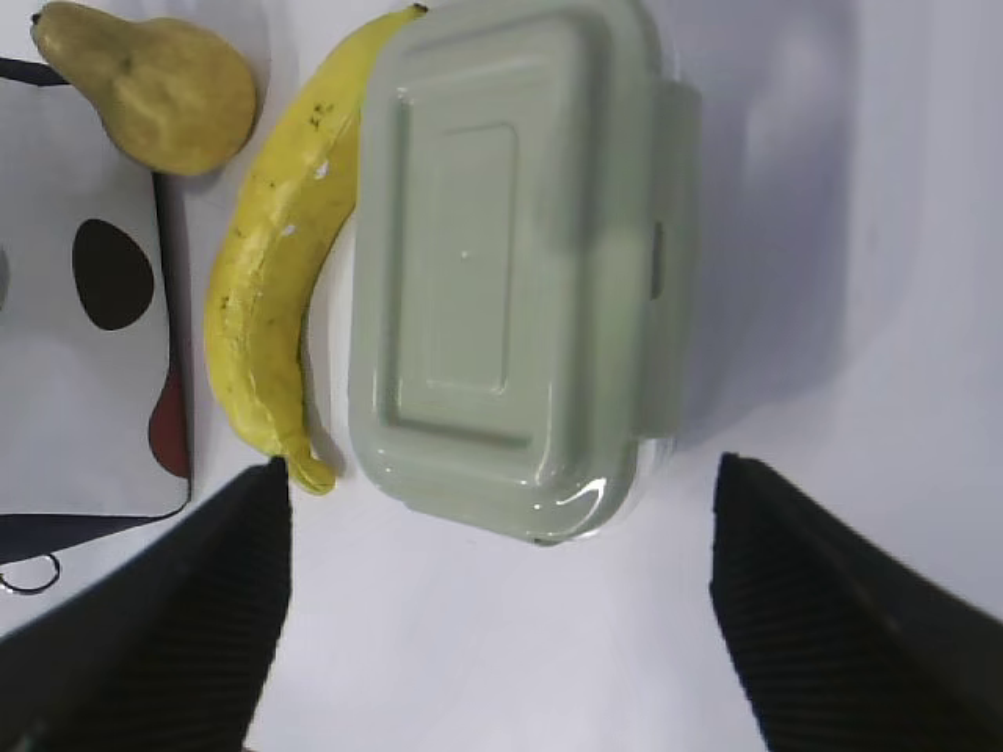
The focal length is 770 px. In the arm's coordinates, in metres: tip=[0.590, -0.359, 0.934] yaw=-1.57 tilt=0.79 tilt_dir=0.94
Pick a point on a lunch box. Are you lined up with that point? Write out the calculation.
Lunch box: at (510, 267)
Where the gripper would land, going straight down: (760, 438)
Gap right in the picture ≈ -0.043 m
Gap up in the picture ≈ 0.046 m
Picture right, in the arm's axes = (cos(yaw), sin(yaw)) = (cos(-1.57), sin(-1.57)) = (0.001, -1.000)
Picture up, in the arm's axes = (-sin(yaw), cos(yaw)) = (1.000, 0.001)
Move = gap right · picture right + gap up · picture up = -0.043 · (0.001, -1.000) + 0.046 · (1.000, 0.001) = (0.046, 0.043) m
Target = tip + move = (0.590, -0.359) + (0.046, 0.043) = (0.636, -0.316) m
Distance to move = √(0.046² + 0.043²) = 0.063 m
Lined up (within 0.02 m)? 0.063 ≥ 0.02, so no
